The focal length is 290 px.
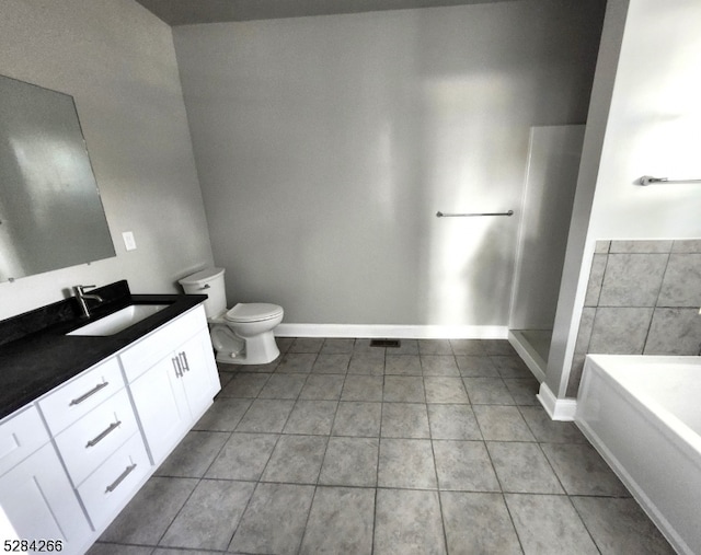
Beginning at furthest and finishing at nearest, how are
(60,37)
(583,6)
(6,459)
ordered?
(583,6), (60,37), (6,459)

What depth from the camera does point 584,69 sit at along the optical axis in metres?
2.05

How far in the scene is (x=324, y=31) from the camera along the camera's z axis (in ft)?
7.02

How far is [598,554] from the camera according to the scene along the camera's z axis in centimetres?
110

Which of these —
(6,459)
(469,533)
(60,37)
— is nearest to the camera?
(6,459)

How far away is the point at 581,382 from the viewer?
1.67 m

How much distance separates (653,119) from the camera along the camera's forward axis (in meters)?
1.28

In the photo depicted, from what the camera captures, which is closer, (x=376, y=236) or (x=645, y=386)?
(x=645, y=386)

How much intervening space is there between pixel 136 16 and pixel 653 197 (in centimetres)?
315

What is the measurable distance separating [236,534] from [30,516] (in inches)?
27.0

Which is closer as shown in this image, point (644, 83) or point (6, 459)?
point (6, 459)

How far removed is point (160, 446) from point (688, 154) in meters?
2.84

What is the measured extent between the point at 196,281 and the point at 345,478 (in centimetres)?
166

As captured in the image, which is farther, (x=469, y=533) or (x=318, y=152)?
(x=318, y=152)

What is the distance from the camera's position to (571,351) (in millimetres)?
1636

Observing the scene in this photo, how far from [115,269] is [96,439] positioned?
1.00 metres

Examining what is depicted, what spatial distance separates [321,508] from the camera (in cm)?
130

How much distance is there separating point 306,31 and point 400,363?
2606 millimetres

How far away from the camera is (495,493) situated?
134 centimetres

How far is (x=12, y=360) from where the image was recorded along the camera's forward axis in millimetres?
1130

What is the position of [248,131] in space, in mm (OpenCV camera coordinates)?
(-827, -1176, 2373)

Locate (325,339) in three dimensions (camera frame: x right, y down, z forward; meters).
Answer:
(-0.23, 0.59, 2.78)

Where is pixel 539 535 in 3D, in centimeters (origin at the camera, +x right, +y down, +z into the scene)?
(75, 102, 116)
